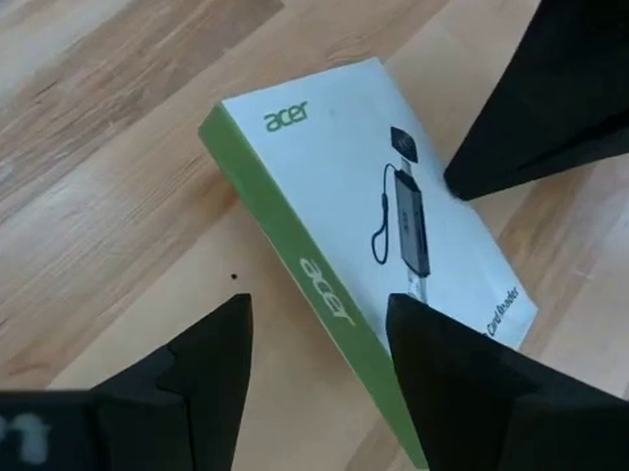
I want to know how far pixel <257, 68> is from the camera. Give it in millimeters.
164 mm.
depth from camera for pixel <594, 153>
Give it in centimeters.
15.1 cm.
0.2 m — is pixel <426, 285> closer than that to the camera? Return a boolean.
True
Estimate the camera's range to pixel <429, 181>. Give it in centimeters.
16.5 cm.
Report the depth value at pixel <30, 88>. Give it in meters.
0.129 m.
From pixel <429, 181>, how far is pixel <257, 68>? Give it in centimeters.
7.9 cm.
